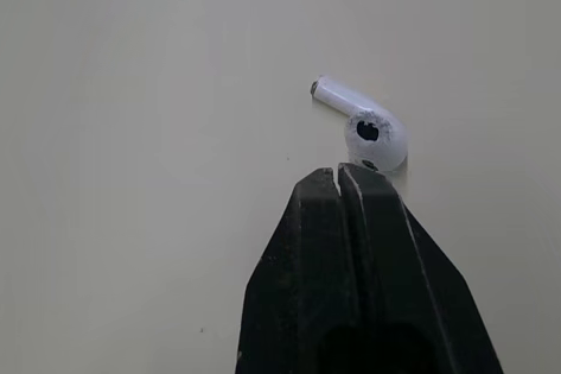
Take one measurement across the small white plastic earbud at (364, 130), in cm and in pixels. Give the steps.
Actual span: about 3.1 cm
Endpoints: (312, 85), (401, 163)
Span in the image = sqrt((401 - 312)^2 + (163 - 85)^2) = 118 px
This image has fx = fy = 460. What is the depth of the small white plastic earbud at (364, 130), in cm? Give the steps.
Distance from the camera = focal length * actual span / span in the image = 460 * 3.1 / 118 = 12.1 cm
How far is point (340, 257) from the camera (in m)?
0.07
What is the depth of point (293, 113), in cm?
12.1
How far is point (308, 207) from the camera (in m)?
0.07
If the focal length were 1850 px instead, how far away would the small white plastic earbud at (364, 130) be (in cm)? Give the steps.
Distance from the camera = focal length * actual span / span in the image = 1850 * 3.1 / 118 = 48.6 cm
